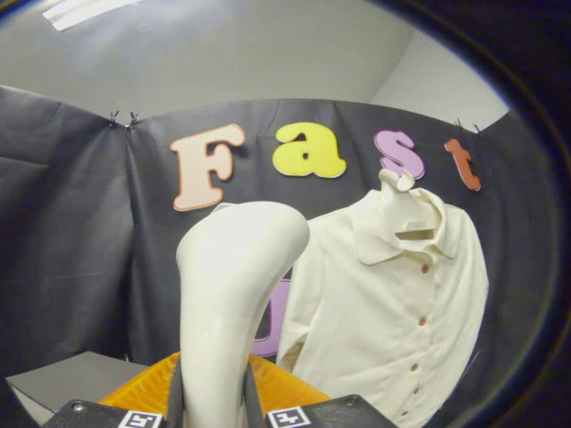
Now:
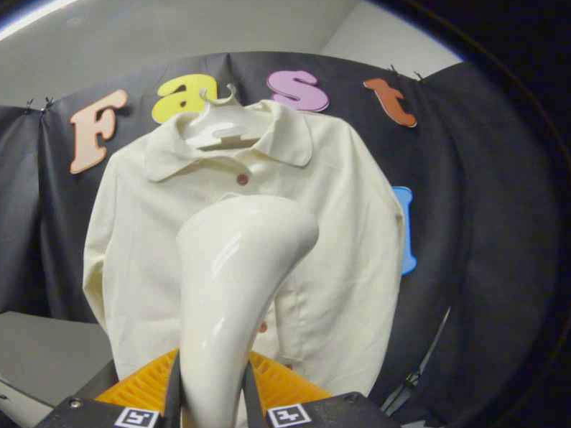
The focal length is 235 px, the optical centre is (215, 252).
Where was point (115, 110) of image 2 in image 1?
[232, 148]
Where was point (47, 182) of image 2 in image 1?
[138, 213]
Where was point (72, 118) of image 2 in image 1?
[173, 144]
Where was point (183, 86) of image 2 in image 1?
[302, 135]
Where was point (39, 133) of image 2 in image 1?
[125, 153]
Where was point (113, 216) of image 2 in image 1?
[323, 290]
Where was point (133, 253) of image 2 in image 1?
[344, 326]
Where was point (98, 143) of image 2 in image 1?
[212, 183]
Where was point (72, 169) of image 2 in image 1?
[177, 206]
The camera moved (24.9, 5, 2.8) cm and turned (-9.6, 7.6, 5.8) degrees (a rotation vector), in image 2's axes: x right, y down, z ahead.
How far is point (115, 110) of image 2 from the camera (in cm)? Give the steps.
Match in image 1: (232, 148)
Lens distortion: too large to triangulate
Depth by eye ≈ 60.6 cm
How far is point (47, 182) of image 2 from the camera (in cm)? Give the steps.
Match in image 1: (138, 213)
Lens distortion: too large to triangulate
Depth by eye ≈ 64.7 cm
